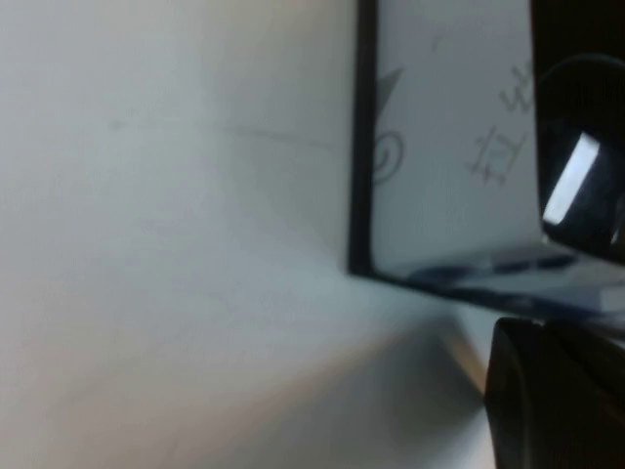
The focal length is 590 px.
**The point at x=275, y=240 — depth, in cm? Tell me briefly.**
Along the camera's viewing axis, the point at x=275, y=240 is 10.8 cm out.

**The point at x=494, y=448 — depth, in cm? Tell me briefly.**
Along the camera's viewing axis, the point at x=494, y=448 is 10.6 cm out.

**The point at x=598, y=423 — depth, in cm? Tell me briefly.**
Along the camera's viewing axis, the point at x=598, y=423 is 7.7 cm out.

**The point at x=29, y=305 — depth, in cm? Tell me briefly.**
Along the camera's viewing axis, the point at x=29, y=305 is 8.3 cm out.

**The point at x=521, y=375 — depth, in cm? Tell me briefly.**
Along the camera's viewing axis, the point at x=521, y=375 is 9.0 cm out.

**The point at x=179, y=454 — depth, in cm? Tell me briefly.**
Along the camera's viewing axis, the point at x=179, y=454 is 9.1 cm out.

